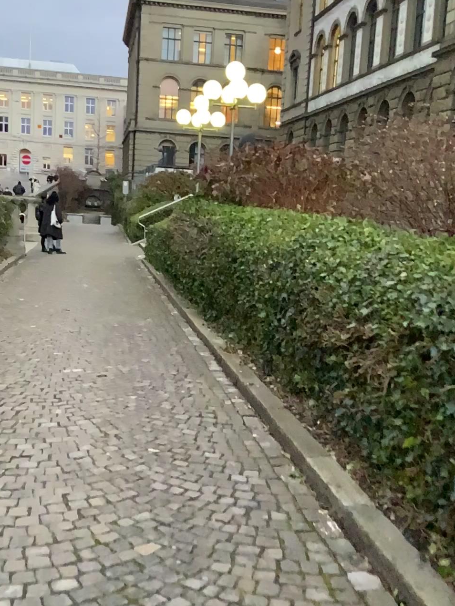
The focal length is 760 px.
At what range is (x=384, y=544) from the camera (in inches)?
125

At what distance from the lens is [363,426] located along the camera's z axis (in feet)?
13.8

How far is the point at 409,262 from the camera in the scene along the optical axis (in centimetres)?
455

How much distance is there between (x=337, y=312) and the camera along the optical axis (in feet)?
16.3

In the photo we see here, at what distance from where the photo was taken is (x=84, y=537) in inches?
128

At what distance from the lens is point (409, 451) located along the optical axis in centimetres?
356

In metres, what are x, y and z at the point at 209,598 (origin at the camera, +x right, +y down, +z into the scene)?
(-0.07, 1.10, 2.81)

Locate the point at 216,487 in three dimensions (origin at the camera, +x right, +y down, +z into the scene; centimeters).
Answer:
(-6, 96, 394)

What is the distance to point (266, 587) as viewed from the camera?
2.93 metres

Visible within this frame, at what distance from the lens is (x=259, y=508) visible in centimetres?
369

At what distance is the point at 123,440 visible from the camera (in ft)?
15.0
